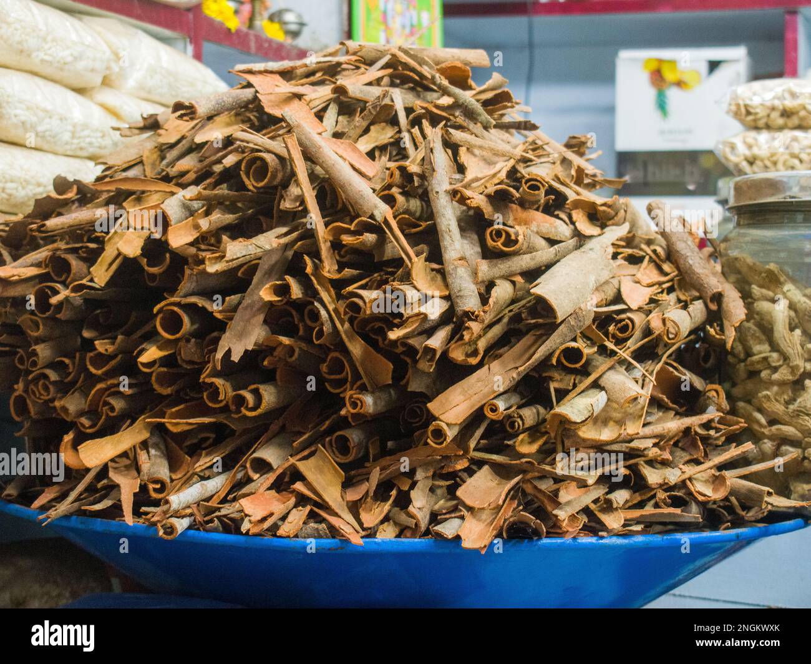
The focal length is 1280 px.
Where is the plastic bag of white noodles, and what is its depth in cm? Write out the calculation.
Location: (151, 65)
Edges: (82, 19), (221, 91)
Apparent size = sqrt((221 - 82)^2 + (91 - 19)^2) = 157 px
Actual size: about 22.5 cm
Depth = focal length * actual size / apparent size = 1280 * 22.5 / 157 = 183.4 cm
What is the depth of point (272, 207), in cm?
146.0
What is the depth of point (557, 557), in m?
1.38
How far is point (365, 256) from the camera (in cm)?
142.1
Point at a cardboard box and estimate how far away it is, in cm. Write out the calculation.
Location: (676, 97)
Edges: (615, 121), (748, 70)
Apparent size = sqrt((748 - 615)^2 + (121 - 70)^2) = 142 px
Actual size: about 30.0 cm
Depth = focal length * actual size / apparent size = 1280 * 30.0 / 142 = 270.4 cm
